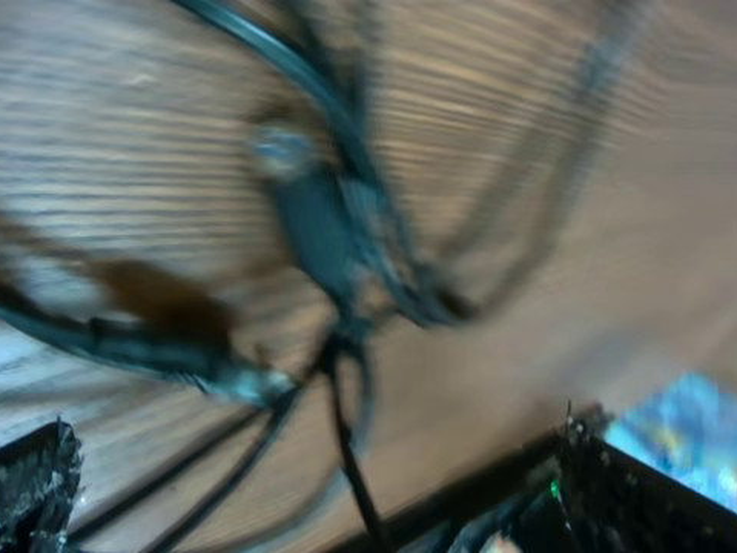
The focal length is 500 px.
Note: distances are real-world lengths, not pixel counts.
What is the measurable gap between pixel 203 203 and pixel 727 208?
0.42 meters

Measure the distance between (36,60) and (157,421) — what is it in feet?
0.34

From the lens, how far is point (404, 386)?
23.0 centimetres

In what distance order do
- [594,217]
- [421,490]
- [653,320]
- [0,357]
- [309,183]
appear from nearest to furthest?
1. [0,357]
2. [309,183]
3. [594,217]
4. [421,490]
5. [653,320]

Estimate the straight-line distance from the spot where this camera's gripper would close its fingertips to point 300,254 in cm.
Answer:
6.4

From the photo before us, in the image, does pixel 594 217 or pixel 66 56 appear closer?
pixel 66 56

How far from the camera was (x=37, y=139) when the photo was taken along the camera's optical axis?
3.38 inches

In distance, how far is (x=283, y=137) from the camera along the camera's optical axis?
0.12 meters

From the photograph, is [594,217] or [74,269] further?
[594,217]

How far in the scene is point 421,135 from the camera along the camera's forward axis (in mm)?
148

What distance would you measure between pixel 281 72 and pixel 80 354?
0.08 meters

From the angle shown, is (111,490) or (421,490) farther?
(421,490)

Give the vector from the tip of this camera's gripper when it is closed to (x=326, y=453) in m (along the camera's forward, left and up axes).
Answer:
(0.124, 0.010, -0.044)

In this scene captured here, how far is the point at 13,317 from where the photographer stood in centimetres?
10.0

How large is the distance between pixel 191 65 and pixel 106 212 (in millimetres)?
35

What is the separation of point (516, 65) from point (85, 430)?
6.51 inches

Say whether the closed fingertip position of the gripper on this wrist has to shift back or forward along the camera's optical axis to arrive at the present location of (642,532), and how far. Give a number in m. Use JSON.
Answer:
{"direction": "back", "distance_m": 0.019}

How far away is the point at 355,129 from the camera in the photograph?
0.431ft

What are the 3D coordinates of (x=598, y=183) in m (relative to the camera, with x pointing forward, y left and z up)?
(0.238, -0.105, 0.043)

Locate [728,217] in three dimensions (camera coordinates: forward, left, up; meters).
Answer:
(0.410, -0.279, 0.046)

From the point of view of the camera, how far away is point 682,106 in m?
0.25

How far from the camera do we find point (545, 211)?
221mm

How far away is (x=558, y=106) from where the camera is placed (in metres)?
0.18

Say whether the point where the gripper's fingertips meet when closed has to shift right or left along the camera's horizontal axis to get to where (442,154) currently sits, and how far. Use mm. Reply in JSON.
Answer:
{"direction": "right", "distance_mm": 32}

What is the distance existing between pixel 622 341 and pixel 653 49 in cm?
28.1

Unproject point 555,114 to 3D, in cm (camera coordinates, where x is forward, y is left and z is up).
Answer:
(18.5, -6.7, 5.8)

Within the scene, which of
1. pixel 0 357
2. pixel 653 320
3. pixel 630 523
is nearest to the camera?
pixel 630 523
